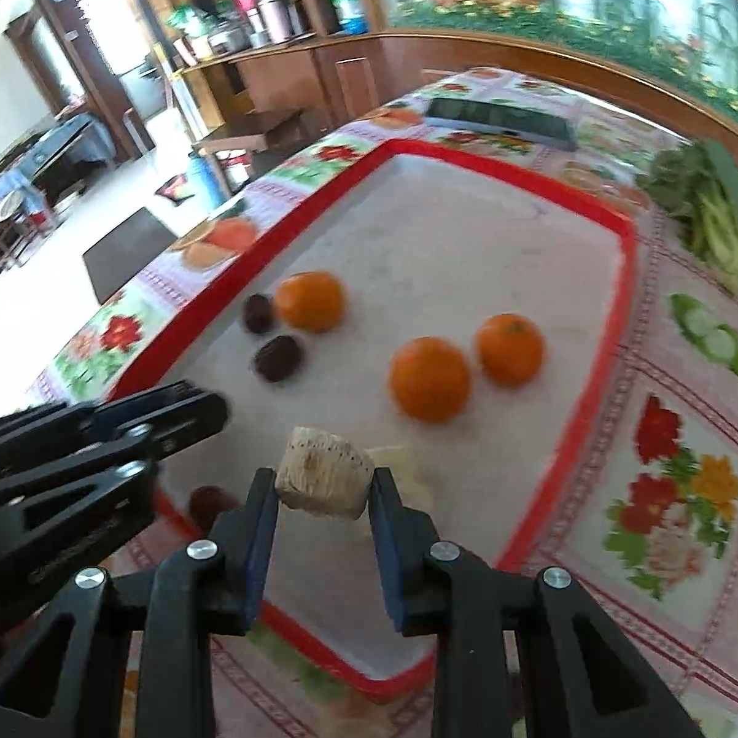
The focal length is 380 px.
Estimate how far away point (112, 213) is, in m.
2.210
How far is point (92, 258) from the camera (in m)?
0.915
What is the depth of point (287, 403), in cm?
18.9
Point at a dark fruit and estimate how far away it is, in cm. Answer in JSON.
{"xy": [279, 359], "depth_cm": 18.8}
